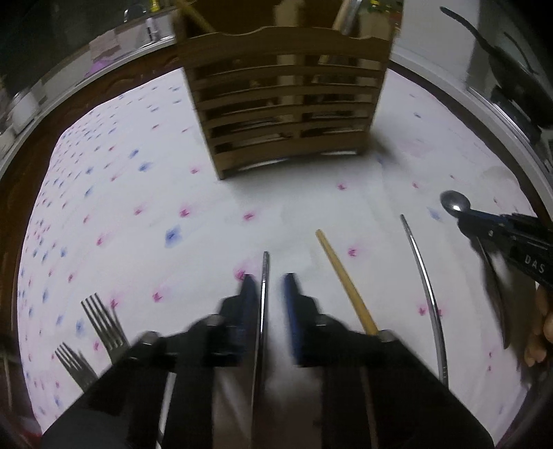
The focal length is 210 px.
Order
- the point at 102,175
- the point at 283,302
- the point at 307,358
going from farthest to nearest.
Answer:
the point at 102,175 > the point at 283,302 > the point at 307,358

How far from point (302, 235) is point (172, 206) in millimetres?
103

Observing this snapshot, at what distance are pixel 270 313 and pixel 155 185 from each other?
0.145 metres

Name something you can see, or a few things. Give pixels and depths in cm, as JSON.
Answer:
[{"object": "metal chopstick", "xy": [264, 294], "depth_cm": 12.2}]

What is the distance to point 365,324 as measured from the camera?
0.107 metres

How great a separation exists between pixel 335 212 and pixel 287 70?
0.103 meters

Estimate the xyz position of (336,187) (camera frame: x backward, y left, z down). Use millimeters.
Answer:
(-162, -56, -31)

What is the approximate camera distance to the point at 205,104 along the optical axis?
0.375ft

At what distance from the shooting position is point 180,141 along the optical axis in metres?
0.204

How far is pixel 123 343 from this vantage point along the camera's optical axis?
0.103 meters

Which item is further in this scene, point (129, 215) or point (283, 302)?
point (129, 215)

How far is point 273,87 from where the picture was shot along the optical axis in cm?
11.5

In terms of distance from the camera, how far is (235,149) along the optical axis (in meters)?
0.153

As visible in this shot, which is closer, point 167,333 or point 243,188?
point 167,333

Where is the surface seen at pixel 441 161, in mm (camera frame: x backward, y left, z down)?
(-181, -208, -77)

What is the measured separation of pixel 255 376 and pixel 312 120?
17.5 cm

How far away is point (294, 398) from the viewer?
0.088 meters

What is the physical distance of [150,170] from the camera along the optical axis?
0.604 feet
